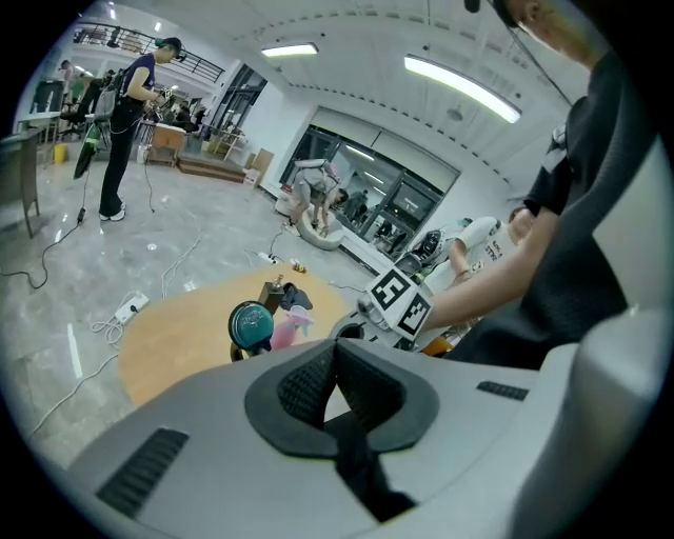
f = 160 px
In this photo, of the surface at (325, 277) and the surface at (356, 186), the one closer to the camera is the surface at (325, 277).
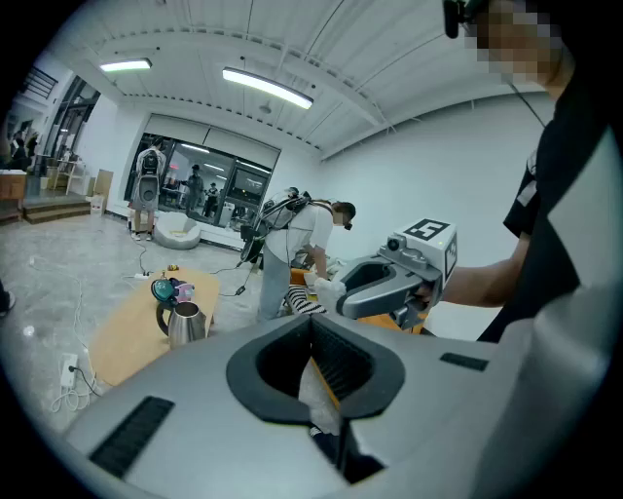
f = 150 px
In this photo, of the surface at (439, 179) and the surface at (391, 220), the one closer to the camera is the surface at (439, 179).
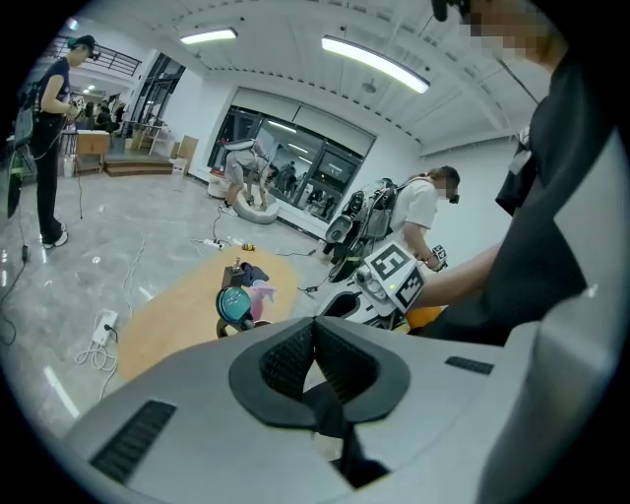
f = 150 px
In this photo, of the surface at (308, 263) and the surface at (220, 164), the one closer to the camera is the surface at (308, 263).
